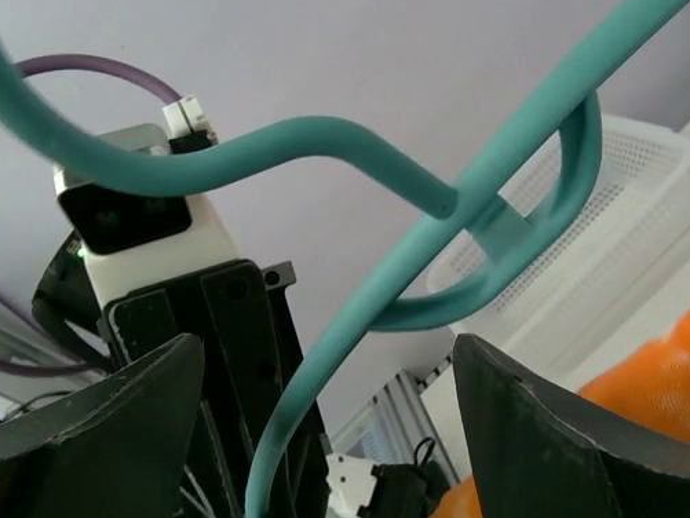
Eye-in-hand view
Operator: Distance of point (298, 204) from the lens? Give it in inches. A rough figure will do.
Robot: 31 inches.
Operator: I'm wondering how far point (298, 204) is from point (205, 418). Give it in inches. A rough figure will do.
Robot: 25 inches.
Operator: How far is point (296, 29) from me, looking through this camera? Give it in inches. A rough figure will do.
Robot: 27 inches.
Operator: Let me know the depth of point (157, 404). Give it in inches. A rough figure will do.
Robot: 4 inches.
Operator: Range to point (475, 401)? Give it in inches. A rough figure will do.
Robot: 5 inches.
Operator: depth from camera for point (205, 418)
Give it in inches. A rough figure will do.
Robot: 7 inches.
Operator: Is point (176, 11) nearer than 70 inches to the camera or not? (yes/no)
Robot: Yes.
